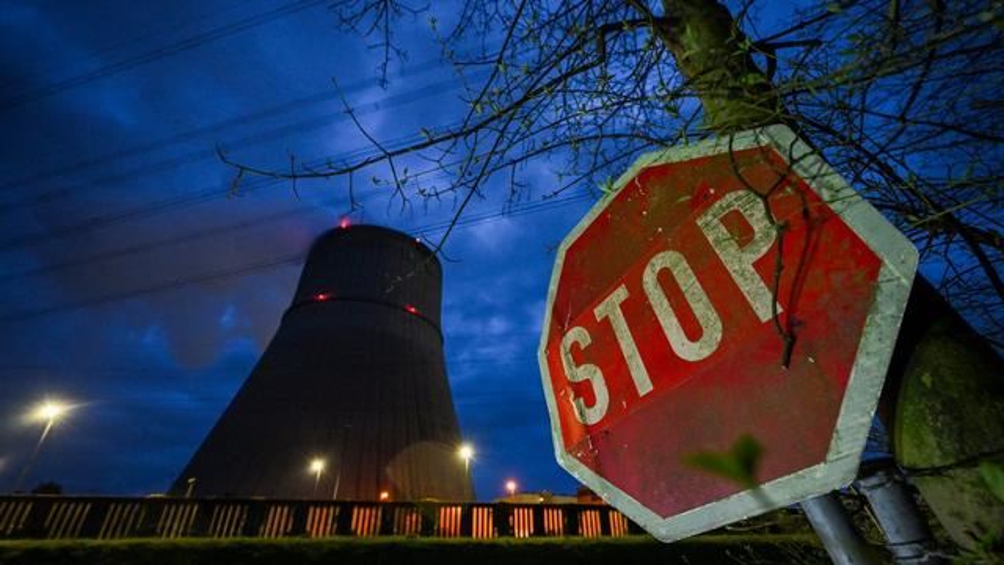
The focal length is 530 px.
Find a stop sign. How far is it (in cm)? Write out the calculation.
Position in the image: (720, 330)
Opposite edges: (617, 506), (821, 160)
Span in pixels = sqrt((821 - 617)**2 + (506 - 160)**2) = 402 px
Real span ~ 89.0 cm
Depth = focal length * real span / span in pixels = 530 * 89.0 / 402 = 117.3 cm
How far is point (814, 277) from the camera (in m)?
1.032
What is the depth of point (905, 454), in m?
1.017
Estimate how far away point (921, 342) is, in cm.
104.4
